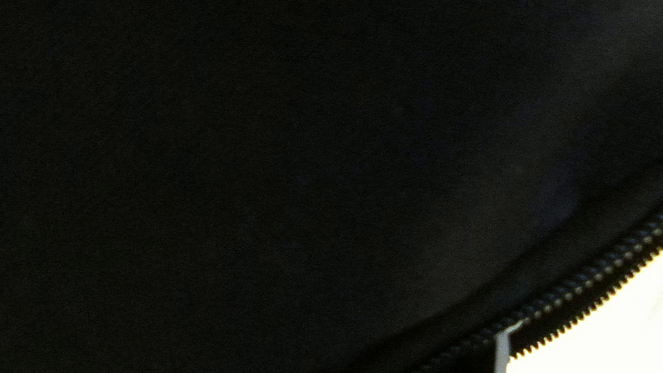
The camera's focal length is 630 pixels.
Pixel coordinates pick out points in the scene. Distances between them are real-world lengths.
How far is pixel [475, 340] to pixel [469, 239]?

1.8 cm.

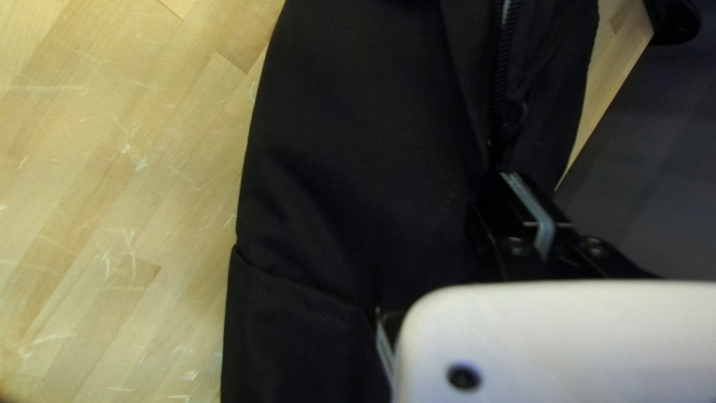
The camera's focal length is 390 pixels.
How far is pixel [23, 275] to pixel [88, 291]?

4.1 cm.

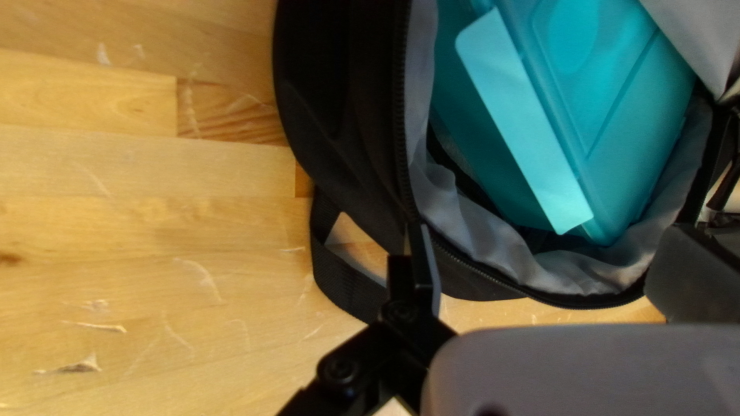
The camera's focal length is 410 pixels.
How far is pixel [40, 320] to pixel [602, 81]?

28.7 cm.

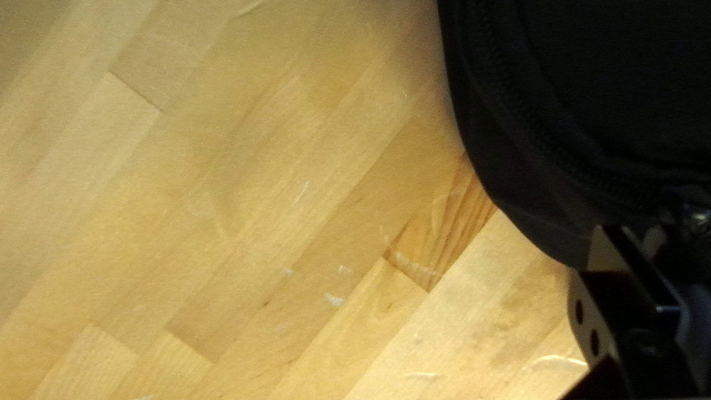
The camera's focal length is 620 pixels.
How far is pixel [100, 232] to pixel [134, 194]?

2.3 cm.

